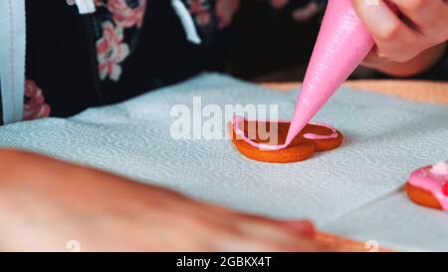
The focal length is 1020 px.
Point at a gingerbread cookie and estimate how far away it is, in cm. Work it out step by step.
Pixel: (273, 150)
Endpoints: (231, 137), (341, 142)
Size in the image = √((341 - 231)² + (142 - 137)²) = 110 px
Physical size ≈ 7.0 cm
Depth = focal length · physical size / size in the image = 1020 · 7.0 / 110 = 64.9 cm
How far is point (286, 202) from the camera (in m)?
0.572
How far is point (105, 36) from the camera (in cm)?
74.5
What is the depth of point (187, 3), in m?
0.813
